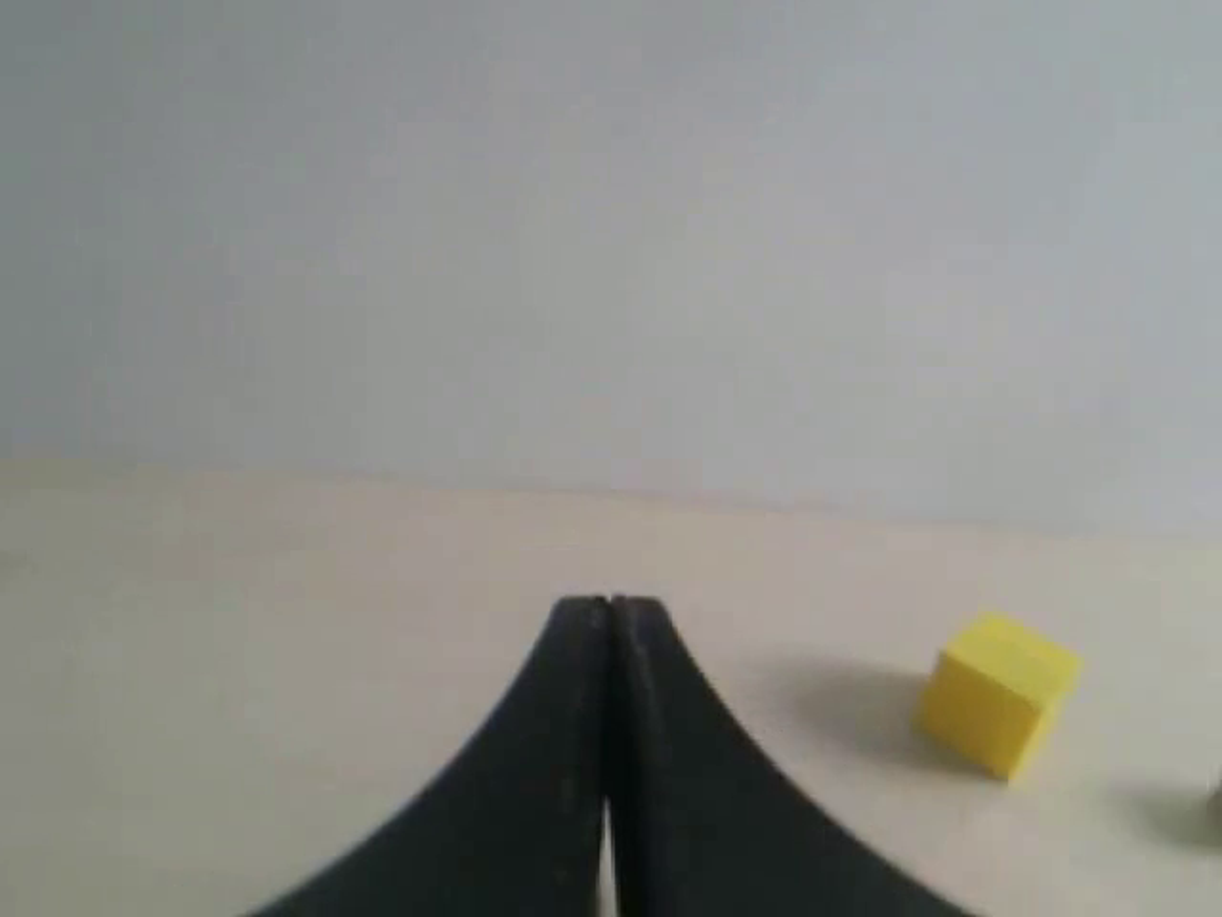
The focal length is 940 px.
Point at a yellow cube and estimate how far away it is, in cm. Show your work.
Position in the image: (1003, 679)
Opposite edges: (960, 751), (1030, 628)
Size in pixels = sqrt((1030 - 960)**2 + (751 - 628)**2) = 142 px
Actual size ~ 7.8 cm
Distance from the camera = focal length * actual size / size in pixels = 940 * 7.8 / 142 = 51.6 cm
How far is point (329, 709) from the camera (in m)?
0.501
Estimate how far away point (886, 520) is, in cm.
73.2
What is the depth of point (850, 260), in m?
0.645
